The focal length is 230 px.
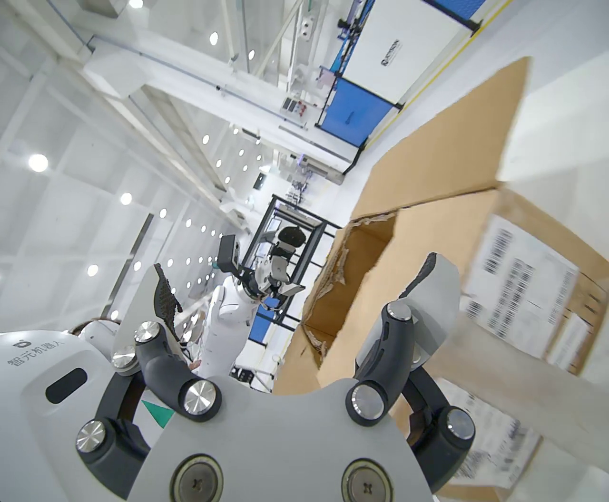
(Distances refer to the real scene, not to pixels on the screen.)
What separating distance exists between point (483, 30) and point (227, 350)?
122.64 inches

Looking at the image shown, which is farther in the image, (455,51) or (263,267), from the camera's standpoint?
(455,51)

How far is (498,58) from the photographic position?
1467 mm

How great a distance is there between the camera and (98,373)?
323mm

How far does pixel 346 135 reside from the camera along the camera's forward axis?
4.579 meters

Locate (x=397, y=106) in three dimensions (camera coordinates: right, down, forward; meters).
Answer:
(1.634, -2.083, 3.359)

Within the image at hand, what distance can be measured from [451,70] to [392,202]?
2937mm

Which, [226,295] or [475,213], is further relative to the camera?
[226,295]

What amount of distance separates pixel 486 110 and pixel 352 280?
32.7cm

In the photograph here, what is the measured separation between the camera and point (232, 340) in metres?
0.569

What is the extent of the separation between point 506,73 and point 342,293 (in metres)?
0.381

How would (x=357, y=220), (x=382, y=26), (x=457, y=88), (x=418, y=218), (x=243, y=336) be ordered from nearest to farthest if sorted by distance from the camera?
(x=418, y=218), (x=357, y=220), (x=243, y=336), (x=457, y=88), (x=382, y=26)

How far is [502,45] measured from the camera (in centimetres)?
146.2

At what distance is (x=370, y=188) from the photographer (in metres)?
0.412

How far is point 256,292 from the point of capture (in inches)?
18.55

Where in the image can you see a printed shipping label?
[524,294]

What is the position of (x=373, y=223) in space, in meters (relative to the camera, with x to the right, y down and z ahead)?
(0.133, -0.031, 0.369)

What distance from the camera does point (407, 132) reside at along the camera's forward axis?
8.792 ft
